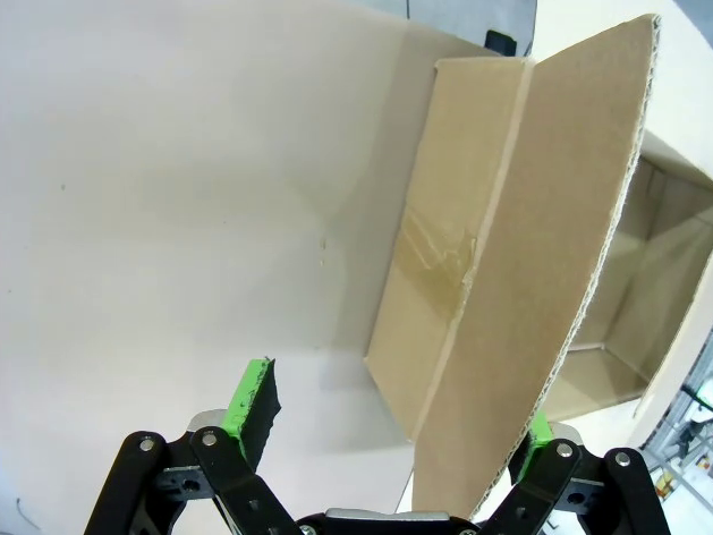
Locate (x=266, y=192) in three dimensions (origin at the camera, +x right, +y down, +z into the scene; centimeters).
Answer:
(-6.1, -5.1, 27.2)

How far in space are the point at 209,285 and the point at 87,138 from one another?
5.34 inches

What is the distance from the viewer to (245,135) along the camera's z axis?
252mm

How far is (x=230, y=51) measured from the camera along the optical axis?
0.745 feet

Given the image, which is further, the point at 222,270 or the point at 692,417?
the point at 692,417

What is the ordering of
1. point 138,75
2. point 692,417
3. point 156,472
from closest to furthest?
point 156,472, point 138,75, point 692,417

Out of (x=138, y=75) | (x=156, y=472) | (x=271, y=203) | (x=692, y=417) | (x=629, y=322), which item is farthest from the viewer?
(x=692, y=417)

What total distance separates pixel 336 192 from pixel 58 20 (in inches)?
9.17

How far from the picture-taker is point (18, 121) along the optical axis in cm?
19.4

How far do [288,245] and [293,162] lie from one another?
0.060 m

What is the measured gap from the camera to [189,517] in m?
0.375

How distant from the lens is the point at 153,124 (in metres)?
0.230

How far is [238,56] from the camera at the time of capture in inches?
9.04

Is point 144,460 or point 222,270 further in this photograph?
point 222,270

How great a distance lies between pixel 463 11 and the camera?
260 mm

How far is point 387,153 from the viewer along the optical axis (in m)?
0.287

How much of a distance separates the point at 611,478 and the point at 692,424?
2.076 meters

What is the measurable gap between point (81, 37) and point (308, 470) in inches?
17.15

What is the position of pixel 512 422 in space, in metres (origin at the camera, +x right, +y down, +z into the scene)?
(0.054, 0.054, 0.129)

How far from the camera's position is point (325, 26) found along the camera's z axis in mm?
237

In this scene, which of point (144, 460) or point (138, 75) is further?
point (138, 75)

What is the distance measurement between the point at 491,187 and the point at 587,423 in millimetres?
290

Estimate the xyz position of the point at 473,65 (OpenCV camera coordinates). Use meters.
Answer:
(0.070, -0.122, 0.222)
